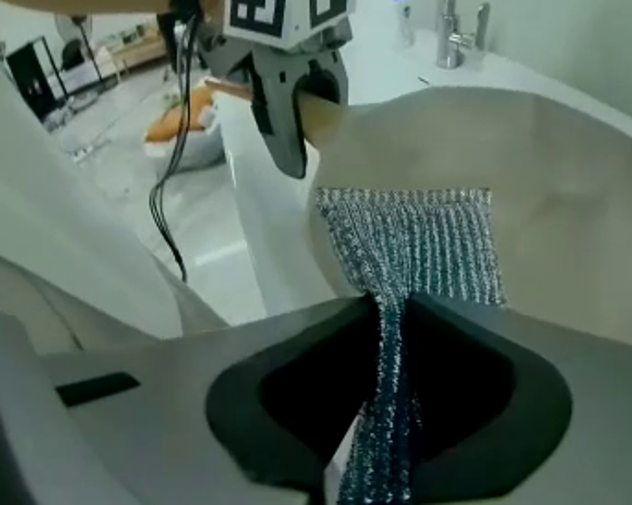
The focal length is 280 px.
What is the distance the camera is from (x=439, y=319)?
0.087 m

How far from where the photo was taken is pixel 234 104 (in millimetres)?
493

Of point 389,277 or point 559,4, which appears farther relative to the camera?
point 559,4

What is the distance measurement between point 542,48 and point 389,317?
0.647 metres

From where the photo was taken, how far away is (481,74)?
0.382 meters

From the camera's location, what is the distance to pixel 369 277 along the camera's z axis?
0.115m

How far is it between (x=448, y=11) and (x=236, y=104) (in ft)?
1.468

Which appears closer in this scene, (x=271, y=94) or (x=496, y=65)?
(x=271, y=94)

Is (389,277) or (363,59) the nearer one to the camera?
(389,277)

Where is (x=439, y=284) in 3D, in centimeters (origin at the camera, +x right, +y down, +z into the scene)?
(4.9, 1.5, 10.8)

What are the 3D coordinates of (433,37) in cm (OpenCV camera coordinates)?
(26.4, -50.6, 48.7)

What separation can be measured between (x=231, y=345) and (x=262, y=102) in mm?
198

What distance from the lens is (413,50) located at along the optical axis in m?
0.495

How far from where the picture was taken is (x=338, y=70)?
0.223 meters

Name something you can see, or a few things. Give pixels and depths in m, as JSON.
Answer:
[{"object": "scrubber", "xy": [408, 249], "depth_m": 0.113}]

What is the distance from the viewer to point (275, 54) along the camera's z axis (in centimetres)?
18.2

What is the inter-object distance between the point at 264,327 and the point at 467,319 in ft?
0.205

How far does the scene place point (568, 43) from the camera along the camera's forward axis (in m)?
0.278
